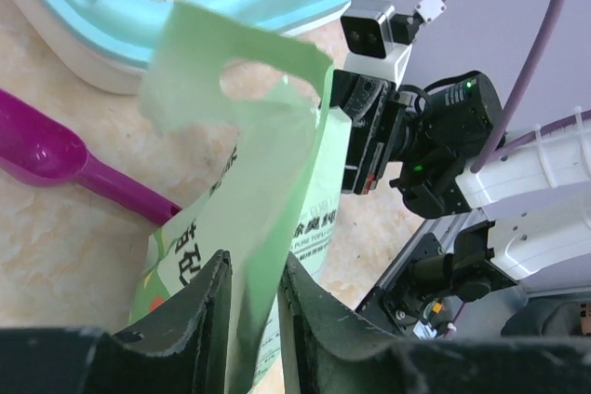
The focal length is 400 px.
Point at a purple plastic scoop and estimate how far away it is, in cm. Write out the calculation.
Location: (19, 138)
Endpoints: (28, 183), (63, 126)
Size in the image = √((63 − 28)² + (183 − 126)²) = 67 px
Physical size ≈ 5.9 cm
Distance = focal length × physical size / size in the image = 400 × 5.9 / 67 = 35.2 cm
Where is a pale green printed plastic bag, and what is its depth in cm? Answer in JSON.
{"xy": [295, 197], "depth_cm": 14.5}
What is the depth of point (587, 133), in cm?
34.4
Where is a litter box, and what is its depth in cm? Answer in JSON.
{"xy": [98, 22], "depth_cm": 31.3}
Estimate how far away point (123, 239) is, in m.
0.39
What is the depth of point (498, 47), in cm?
67.6
